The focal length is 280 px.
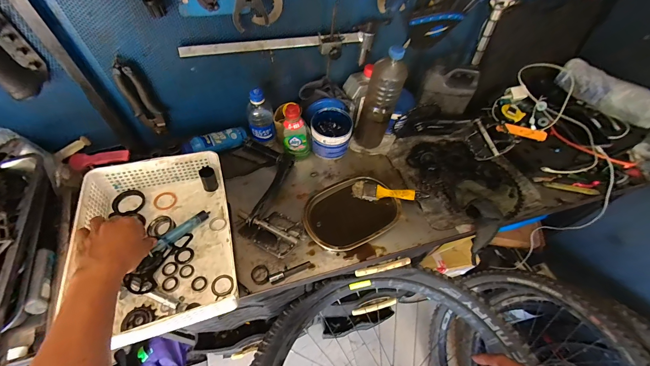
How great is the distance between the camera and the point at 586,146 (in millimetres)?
663

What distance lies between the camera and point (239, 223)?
612 millimetres

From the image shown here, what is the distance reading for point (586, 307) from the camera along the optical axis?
0.823 m

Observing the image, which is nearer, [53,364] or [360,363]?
[53,364]

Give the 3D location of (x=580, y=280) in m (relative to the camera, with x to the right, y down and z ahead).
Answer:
(0.961, 0.365, 1.054)

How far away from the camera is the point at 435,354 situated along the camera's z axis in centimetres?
115.9

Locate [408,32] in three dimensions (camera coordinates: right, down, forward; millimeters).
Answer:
(196, -352, 655)

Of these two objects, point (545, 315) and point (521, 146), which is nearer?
point (521, 146)

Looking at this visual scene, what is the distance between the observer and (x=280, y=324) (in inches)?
25.81

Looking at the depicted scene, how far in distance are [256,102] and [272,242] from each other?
308mm

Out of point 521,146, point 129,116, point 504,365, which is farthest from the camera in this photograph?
point 521,146

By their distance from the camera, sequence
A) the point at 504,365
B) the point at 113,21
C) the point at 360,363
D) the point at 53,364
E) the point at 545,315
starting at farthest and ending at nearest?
1. the point at 360,363
2. the point at 545,315
3. the point at 113,21
4. the point at 504,365
5. the point at 53,364

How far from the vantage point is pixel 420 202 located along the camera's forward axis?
668 millimetres

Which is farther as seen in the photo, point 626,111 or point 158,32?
point 626,111

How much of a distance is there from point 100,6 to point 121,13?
28 mm

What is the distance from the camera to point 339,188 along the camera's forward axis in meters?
0.662

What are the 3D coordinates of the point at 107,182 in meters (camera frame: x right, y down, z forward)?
(-0.441, -0.001, 0.567)

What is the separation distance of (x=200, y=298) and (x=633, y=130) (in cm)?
113.1

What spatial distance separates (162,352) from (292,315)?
644 mm

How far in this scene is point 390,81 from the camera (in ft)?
1.918

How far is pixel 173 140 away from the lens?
0.708 m

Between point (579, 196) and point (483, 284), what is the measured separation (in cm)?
51.7

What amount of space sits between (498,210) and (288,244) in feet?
1.457
